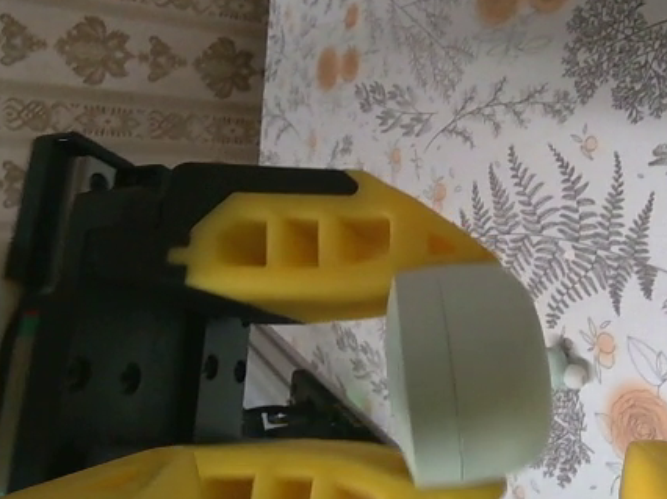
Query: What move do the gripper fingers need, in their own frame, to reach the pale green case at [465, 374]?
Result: You'd move 0.4 inches right, 0.3 inches up and 0.6 inches forward.
